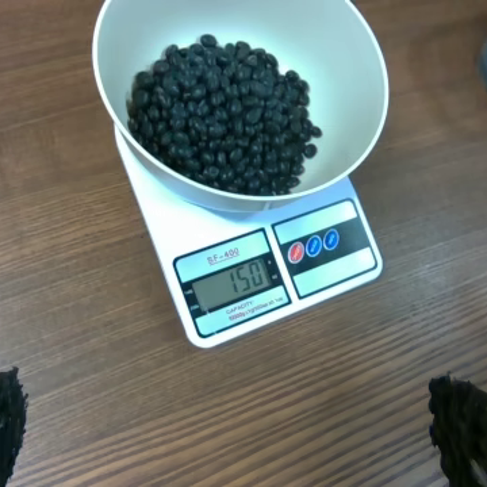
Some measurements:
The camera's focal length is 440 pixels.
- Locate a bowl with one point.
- (357, 83)
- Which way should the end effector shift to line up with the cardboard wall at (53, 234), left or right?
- I don't see a cardboard wall.
